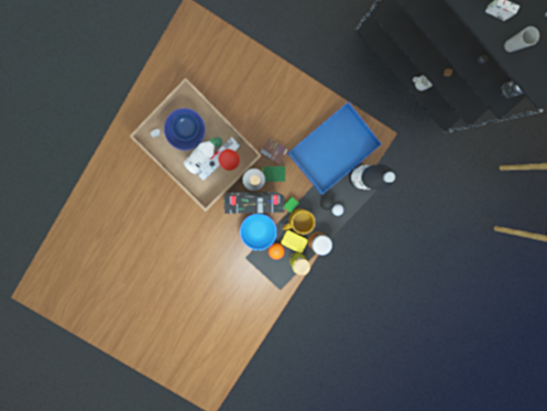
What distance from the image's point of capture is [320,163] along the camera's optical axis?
1.534 meters

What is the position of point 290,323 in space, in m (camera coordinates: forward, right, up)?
(2.453, 0.105, -0.761)

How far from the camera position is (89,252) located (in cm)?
148.5

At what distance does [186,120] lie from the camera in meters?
1.468

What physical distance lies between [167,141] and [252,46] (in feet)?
1.614

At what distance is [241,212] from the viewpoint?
1224 mm

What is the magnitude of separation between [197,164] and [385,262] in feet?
5.081

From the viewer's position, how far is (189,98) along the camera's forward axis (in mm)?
1472

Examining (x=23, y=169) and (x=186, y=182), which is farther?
(x=23, y=169)

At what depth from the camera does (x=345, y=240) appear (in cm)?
244.3

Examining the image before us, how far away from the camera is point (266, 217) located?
1495mm

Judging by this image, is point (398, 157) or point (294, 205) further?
point (398, 157)

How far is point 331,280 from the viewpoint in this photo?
245.5 cm

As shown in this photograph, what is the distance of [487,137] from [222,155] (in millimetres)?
1860

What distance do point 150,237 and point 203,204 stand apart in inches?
10.20

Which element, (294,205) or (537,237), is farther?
(537,237)

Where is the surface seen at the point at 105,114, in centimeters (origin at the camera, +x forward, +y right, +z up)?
(225.8, -102.7, 55.8)
